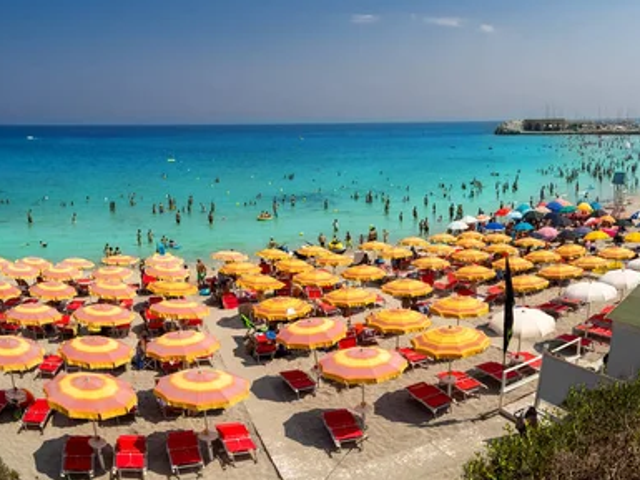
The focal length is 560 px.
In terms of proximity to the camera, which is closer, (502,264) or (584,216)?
(502,264)

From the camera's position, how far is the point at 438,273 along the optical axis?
2262 centimetres

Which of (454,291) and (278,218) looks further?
(278,218)

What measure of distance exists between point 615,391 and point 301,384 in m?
7.55

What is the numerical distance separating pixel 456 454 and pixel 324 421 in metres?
2.49

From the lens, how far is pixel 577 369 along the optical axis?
28.6 feet

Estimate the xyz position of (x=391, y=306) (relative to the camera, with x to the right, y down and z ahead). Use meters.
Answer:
(2.48, 2.29, 19.03)

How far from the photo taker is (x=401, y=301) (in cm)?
1865

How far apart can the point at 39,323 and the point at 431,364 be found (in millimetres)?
9964

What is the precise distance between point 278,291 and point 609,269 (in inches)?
463

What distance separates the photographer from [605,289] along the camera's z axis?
48.7 feet

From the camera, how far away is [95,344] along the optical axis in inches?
472

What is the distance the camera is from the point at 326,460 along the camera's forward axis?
978 cm

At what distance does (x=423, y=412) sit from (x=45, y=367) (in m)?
8.90

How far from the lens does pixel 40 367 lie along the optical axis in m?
13.8

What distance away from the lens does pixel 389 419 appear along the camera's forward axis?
11151 mm

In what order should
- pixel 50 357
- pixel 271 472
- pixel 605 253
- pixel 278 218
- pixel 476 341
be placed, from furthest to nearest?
pixel 278 218 > pixel 605 253 > pixel 50 357 > pixel 476 341 > pixel 271 472

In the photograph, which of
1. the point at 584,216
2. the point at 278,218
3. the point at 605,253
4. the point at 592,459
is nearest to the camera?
the point at 592,459

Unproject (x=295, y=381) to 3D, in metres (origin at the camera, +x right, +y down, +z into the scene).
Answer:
(-0.53, 3.11, 12.33)

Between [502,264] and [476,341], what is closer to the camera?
[476,341]

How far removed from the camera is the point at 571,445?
497cm

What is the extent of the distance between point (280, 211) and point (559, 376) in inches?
1483

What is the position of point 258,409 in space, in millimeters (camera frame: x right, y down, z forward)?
(-1259, 3531, 11750)
